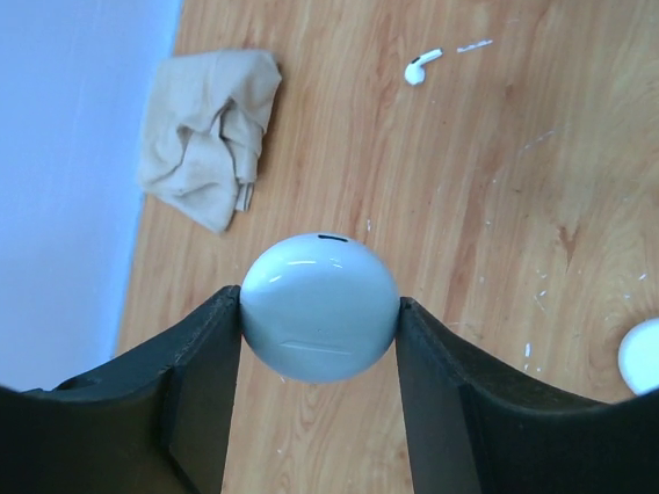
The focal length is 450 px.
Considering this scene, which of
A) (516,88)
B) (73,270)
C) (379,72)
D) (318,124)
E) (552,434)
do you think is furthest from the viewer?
(73,270)

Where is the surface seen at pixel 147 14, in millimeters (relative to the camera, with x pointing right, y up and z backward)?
(-237, 304, -580)

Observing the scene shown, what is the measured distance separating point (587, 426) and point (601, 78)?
1.002 ft

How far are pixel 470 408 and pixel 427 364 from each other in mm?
30

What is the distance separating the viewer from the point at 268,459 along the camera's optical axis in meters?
0.420

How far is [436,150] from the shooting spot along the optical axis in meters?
0.346

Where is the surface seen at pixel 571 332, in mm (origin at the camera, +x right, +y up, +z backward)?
(149, -53, -281)

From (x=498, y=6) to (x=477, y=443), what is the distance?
0.344 meters

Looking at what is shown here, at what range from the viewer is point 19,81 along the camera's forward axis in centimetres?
48.6

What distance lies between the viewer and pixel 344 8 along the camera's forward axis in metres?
0.413

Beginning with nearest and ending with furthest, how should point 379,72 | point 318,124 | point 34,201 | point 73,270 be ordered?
point 379,72
point 318,124
point 34,201
point 73,270

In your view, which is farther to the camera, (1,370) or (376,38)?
(1,370)

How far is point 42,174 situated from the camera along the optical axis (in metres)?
0.522

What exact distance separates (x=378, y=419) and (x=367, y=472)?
0.145 ft

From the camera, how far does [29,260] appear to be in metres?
0.530

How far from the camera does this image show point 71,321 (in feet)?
1.913

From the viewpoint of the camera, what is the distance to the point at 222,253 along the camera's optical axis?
0.486m

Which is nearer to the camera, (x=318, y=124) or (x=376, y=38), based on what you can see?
(x=376, y=38)

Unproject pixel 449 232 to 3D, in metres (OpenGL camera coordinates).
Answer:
(0.088, 0.011, -0.334)

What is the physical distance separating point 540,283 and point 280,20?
14.21 inches

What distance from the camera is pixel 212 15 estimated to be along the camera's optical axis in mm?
536

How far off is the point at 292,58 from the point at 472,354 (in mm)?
417
